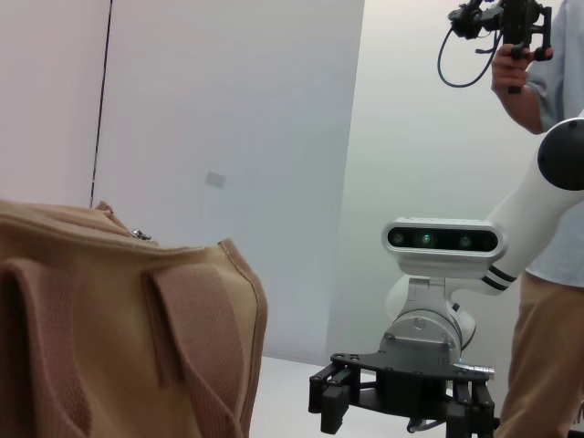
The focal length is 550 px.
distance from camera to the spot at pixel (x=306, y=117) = 35.6in
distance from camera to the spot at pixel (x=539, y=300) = 51.8in
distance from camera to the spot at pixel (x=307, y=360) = 36.5in
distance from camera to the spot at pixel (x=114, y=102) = 37.8in
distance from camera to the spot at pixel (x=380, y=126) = 80.7in
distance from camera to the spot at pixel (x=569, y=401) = 51.7in
